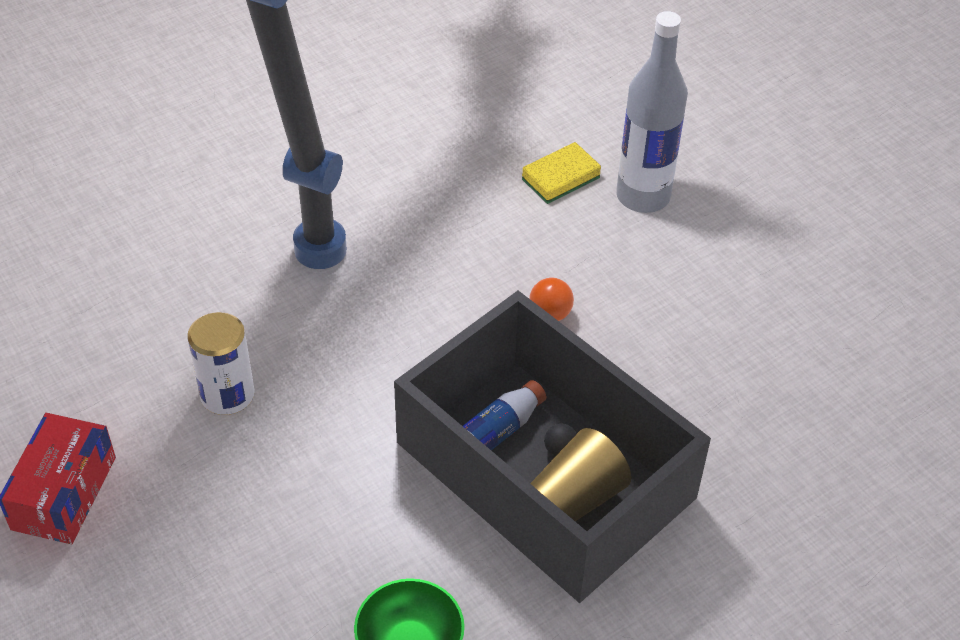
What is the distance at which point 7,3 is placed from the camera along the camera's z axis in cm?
228.6

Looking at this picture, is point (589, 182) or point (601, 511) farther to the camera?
point (589, 182)

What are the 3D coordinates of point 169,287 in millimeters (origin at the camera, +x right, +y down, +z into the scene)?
(-404, -42, 1913)

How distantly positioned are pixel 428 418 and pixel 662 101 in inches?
20.85

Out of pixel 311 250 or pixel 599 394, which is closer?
pixel 599 394

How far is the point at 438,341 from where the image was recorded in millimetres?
1862

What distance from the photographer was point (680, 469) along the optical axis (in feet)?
5.28

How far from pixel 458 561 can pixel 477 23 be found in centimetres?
95.7

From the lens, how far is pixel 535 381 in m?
1.77

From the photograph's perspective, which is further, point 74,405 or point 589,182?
point 589,182

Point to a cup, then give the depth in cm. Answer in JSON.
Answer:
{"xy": [584, 474], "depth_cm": 164.0}

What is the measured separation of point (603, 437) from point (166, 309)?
0.60m

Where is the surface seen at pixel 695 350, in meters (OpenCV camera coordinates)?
(0.272, 0.039, 1.860)

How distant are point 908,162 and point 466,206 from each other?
0.63 m

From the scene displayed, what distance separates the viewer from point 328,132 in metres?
2.11

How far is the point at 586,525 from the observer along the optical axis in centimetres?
168.6

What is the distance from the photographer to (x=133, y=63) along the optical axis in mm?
2199

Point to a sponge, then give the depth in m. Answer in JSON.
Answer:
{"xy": [561, 172], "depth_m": 2.029}

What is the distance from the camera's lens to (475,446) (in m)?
1.61
